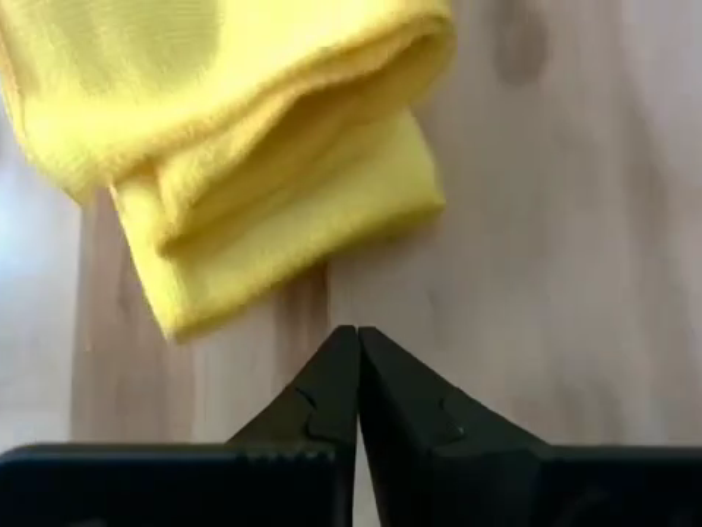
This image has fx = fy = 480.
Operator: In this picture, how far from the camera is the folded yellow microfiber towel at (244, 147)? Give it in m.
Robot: ~0.104 metres.
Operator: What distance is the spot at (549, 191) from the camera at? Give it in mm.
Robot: ~144 millimetres.
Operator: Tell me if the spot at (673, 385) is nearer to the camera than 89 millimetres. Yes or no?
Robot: No.
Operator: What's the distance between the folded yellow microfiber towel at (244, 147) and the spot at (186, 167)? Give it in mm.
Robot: ~14 millimetres.
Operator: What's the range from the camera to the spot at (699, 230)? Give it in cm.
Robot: ~13.7 centimetres.
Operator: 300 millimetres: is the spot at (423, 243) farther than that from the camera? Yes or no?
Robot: No.
